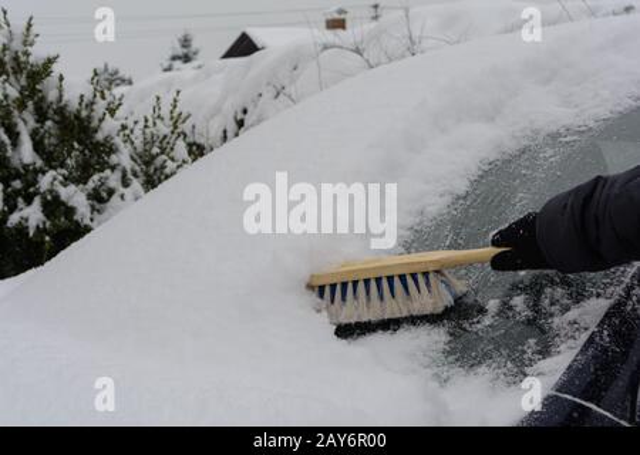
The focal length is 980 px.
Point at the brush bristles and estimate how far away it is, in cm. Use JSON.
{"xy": [390, 297], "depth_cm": 142.1}
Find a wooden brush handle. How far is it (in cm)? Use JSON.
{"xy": [404, 265], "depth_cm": 144.2}
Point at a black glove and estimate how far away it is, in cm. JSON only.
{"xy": [519, 246], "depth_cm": 131.8}
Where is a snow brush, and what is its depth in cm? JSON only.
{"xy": [393, 289], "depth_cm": 143.9}
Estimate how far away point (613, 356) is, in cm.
115.7
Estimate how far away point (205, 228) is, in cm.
156.8
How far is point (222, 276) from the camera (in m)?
1.45
